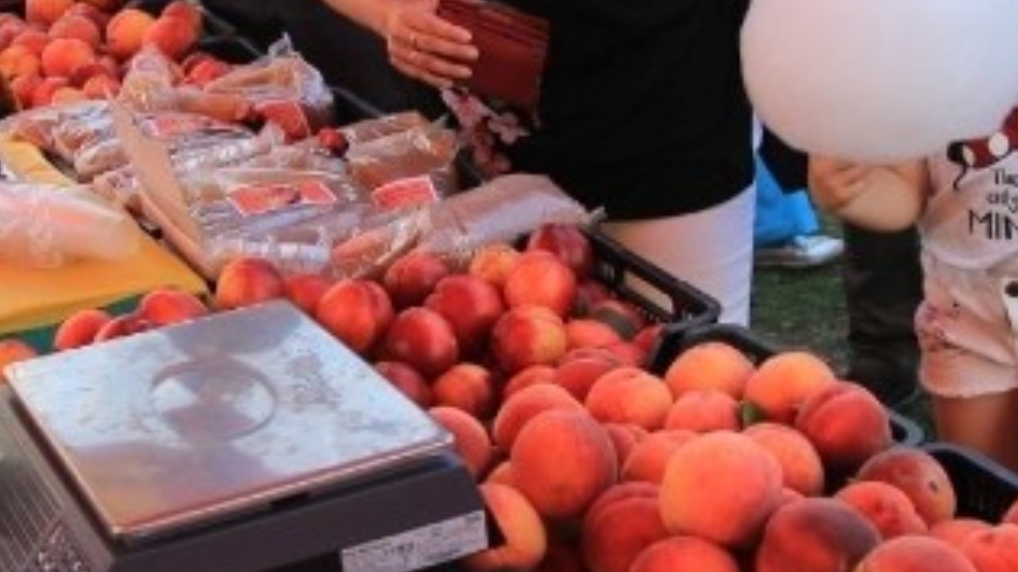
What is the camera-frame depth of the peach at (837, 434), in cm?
164.5
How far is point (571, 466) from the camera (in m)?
1.611
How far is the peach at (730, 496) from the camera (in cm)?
148.8
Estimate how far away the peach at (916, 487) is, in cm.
156.2
